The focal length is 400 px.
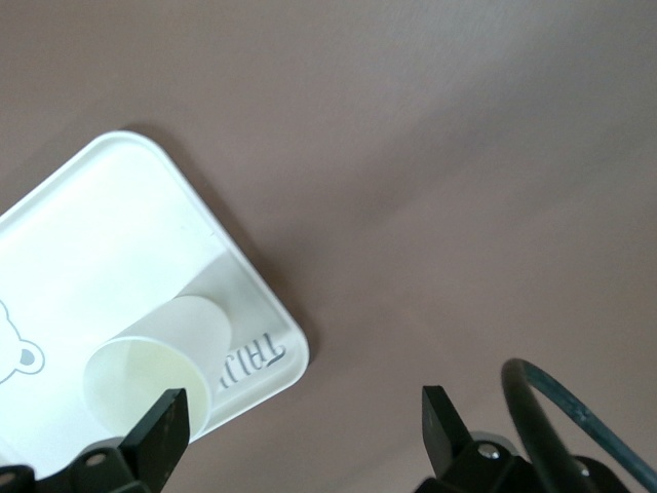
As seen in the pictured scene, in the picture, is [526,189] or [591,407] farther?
[591,407]

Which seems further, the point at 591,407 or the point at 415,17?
the point at 591,407

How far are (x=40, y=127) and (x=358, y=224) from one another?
0.226 meters

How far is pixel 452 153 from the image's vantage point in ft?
0.857

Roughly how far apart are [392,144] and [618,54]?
0.146 meters

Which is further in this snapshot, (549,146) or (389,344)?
(389,344)

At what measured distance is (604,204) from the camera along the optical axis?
0.267 metres

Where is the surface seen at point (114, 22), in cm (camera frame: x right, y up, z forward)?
(-13.6, 14.2, 24.7)

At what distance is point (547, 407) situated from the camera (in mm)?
312

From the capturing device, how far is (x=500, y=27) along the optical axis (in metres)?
0.239

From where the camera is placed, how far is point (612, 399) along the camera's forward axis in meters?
0.308

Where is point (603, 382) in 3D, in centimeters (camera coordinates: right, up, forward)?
(21.1, -10.4, 30.5)

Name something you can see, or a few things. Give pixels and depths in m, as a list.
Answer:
- tray (92, 236): 0.283 m

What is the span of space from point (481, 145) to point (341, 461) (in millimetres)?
276

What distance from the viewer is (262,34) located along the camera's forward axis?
0.806 ft

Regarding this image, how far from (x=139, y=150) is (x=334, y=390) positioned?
227 mm

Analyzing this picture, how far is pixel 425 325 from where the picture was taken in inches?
11.68

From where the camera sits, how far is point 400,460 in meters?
0.333
